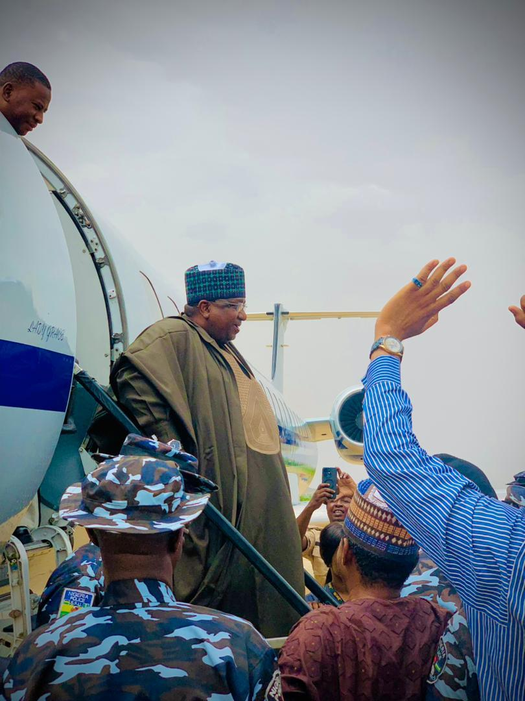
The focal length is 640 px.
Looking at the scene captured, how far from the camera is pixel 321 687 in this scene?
201 cm

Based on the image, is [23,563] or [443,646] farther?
[23,563]

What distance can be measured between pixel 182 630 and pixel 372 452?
637 mm

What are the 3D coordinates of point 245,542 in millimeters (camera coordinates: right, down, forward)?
(-75, 868, 2893)

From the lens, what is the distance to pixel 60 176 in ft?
13.1

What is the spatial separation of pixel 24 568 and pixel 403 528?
1.63 m

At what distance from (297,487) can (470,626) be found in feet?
40.6

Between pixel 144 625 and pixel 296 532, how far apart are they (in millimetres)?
1943

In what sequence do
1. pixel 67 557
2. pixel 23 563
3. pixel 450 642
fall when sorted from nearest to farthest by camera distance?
pixel 450 642
pixel 23 563
pixel 67 557

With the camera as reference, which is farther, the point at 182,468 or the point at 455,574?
the point at 182,468

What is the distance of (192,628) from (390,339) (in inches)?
36.7

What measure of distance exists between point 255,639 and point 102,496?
53cm

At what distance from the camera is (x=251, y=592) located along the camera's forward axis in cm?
315

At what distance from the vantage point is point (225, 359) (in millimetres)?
3502

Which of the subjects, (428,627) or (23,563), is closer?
(428,627)

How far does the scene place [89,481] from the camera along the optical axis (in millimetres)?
1726

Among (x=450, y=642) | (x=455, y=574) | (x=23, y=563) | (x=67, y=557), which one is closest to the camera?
(x=455, y=574)

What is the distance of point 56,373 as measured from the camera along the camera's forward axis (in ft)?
9.37

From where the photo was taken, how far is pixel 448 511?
154 cm

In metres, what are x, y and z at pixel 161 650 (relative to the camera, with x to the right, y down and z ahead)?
(-0.23, 0.69, 1.47)

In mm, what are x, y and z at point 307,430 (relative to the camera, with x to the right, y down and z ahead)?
(1074, 1893, 15219)

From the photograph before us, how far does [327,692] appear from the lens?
202 cm

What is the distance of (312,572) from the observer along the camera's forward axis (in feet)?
19.0
